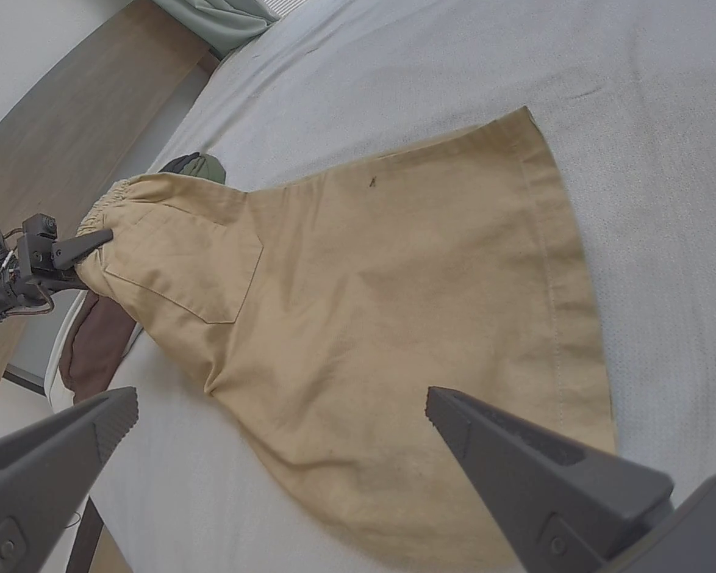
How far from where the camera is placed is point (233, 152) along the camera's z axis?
48.4 centimetres

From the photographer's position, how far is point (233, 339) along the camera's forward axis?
0.854 ft

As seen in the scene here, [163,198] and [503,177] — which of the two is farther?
[163,198]

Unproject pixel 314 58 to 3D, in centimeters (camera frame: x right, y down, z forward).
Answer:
(-6.3, -42.1, 49.3)

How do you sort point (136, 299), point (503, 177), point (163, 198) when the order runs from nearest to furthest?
point (503, 177) < point (136, 299) < point (163, 198)

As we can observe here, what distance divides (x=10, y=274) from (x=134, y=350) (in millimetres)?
200

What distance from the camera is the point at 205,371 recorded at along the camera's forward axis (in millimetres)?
253

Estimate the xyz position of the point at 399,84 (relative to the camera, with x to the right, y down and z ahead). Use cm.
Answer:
(5.7, -22.1, 31.6)

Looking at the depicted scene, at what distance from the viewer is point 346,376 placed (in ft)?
0.69

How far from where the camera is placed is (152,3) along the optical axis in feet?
2.57

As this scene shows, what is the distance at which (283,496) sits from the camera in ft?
0.62

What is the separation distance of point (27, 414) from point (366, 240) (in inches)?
39.80

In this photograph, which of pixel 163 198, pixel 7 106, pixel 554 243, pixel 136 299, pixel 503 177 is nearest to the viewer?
pixel 554 243

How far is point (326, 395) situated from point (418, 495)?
83mm

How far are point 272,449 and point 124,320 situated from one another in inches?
13.40

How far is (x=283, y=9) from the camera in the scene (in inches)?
39.18

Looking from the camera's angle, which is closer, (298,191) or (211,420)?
(211,420)

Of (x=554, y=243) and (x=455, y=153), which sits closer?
(x=554, y=243)

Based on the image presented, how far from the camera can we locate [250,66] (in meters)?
0.72

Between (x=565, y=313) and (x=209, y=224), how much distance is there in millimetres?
321

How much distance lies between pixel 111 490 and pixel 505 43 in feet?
2.12

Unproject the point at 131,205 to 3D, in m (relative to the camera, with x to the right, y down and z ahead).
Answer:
(-0.241, -0.082, 0.274)

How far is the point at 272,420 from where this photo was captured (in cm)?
21.5
